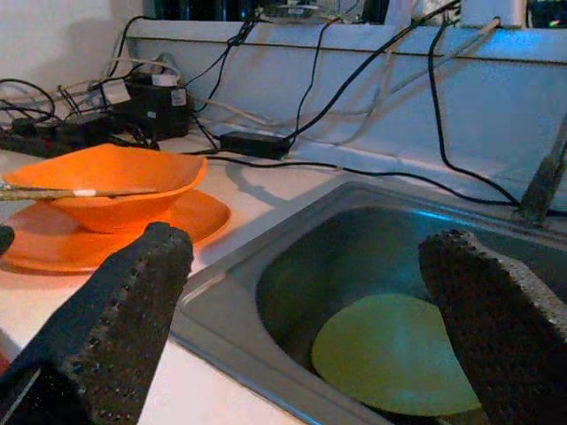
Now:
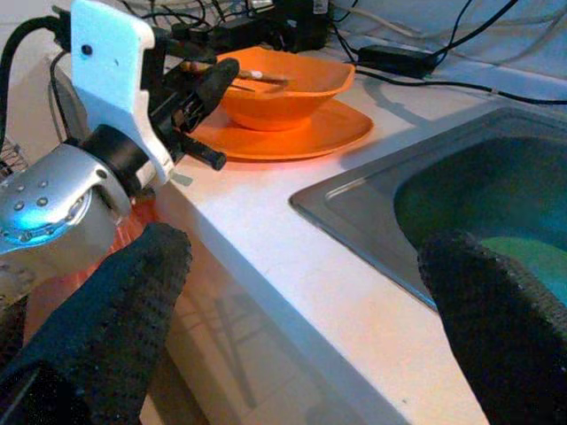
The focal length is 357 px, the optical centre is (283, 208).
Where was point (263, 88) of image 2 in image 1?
[111, 190]
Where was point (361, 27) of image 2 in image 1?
[220, 116]
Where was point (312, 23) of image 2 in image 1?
[172, 114]
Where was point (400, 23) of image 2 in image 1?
[253, 112]
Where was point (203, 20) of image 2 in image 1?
[52, 114]
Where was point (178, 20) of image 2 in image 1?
[22, 115]
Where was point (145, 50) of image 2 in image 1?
out of view
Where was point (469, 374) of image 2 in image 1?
on the gripper
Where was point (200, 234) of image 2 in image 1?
hidden
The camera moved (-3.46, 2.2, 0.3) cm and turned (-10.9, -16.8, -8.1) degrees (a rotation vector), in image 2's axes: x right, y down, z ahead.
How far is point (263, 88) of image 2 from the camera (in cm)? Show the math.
Same point in image 1: (111, 190)
Lens distortion: small
Corrected for the turn = (111, 190) rotated by (10.9, 16.8, 8.1) degrees = (232, 109)
Shift in x = 232 - 263 = -31 px
Pixels from centre = 232 - 283 = -51 px
Depth = (focal length * move right - pixels from centre * move ahead) / shift = (357 * (-3.46) - (-51) * 0.3) / (-31) = (-1235.22 - (-15.3)) / (-31) = -1219.92 / (-31) = 39.4 cm
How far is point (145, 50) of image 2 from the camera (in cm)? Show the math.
Same point in image 1: out of view, so can't triangulate
Estimated depth ~ 18.5 cm
